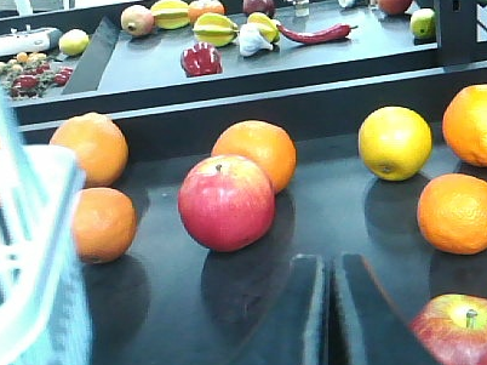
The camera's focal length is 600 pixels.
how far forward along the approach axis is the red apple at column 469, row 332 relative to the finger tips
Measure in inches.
8 inches
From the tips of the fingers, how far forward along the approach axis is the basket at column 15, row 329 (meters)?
0.10 meters
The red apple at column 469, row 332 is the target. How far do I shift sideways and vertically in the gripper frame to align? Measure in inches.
3 inches right, 6 inches down
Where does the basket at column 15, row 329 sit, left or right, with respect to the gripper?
left
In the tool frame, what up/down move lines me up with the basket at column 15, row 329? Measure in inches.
3 inches down
